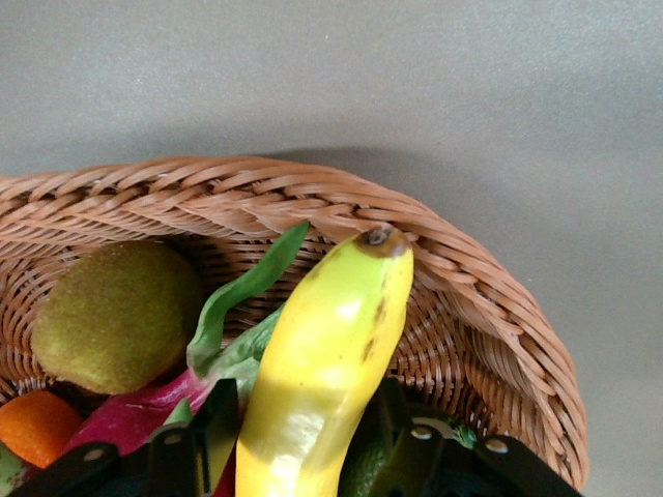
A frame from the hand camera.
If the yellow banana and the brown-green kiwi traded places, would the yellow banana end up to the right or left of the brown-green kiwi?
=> left
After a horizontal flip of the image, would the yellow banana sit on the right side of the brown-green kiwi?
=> no
